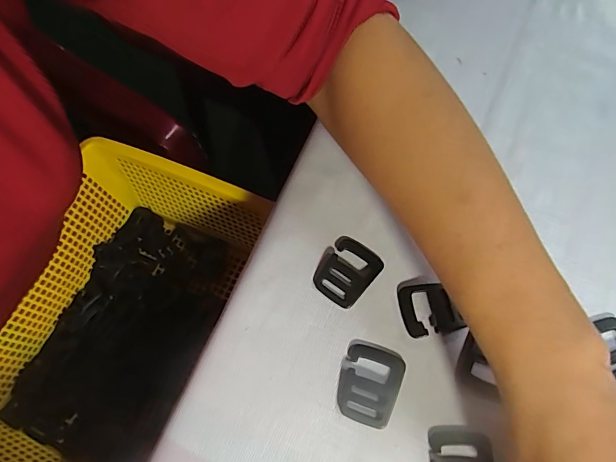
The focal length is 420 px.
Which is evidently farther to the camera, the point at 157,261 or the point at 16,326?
the point at 157,261

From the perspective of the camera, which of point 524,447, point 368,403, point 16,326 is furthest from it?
point 16,326

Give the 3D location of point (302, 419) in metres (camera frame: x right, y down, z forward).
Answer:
(-0.003, 0.111, 0.244)

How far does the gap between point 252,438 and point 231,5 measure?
23.5 centimetres

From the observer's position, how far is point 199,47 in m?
0.23

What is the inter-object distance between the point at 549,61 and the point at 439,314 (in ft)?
0.77

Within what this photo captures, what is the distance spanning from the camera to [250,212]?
0.38m

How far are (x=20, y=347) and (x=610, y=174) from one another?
0.53 meters

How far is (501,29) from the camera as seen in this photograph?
1.161 feet

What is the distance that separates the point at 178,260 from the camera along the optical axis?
45.7cm

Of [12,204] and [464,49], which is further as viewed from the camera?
[464,49]

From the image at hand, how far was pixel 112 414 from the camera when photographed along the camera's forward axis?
39.7cm

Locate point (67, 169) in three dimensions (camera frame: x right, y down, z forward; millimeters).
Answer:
(-137, -35, 234)

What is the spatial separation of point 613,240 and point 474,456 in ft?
0.57

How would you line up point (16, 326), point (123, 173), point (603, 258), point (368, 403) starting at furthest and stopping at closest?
point (123, 173) → point (16, 326) → point (603, 258) → point (368, 403)

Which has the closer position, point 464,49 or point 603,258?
point 603,258

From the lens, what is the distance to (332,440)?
9.42 inches

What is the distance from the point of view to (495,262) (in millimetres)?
194

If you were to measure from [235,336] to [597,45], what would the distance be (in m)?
0.37

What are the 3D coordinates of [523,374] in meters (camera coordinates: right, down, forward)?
(0.096, 0.064, 0.188)

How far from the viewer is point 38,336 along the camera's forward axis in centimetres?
41.6

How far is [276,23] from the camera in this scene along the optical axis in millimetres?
211

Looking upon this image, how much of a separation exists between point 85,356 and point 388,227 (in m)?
0.33
